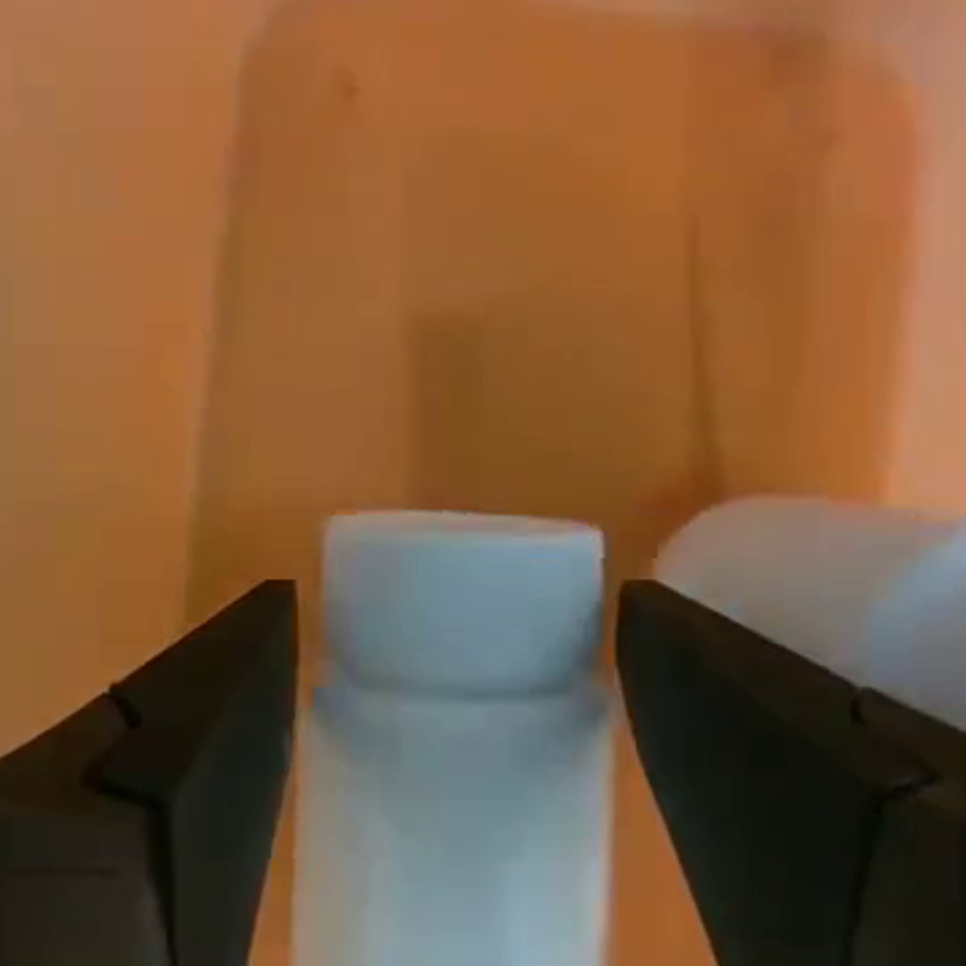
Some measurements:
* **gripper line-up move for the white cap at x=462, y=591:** Left by 0 cm / up by 1 cm.
